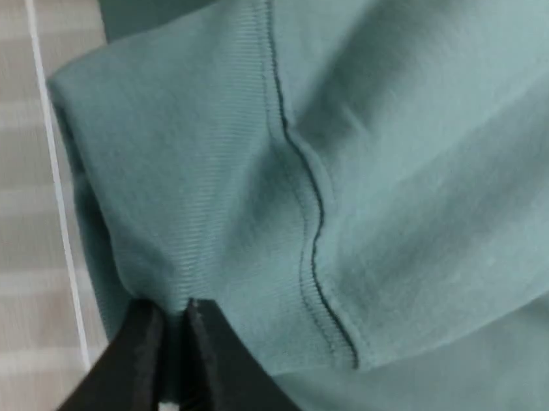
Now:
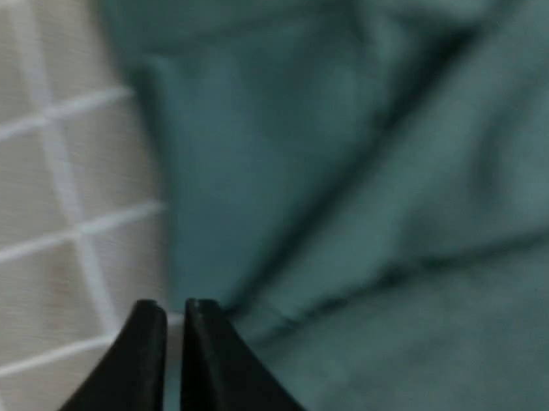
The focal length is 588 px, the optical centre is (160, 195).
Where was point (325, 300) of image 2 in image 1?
hidden
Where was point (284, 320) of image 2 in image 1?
hidden
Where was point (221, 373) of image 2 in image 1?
on the gripper
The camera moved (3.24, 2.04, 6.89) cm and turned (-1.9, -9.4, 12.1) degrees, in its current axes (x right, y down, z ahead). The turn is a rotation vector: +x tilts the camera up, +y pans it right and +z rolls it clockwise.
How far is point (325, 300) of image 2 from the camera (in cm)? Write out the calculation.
In image 1: hidden, so can't triangulate
Depth by eye ≈ 17.9 cm
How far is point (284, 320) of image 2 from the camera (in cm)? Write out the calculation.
In image 1: hidden, so can't triangulate
Depth by eye ≈ 18.1 cm
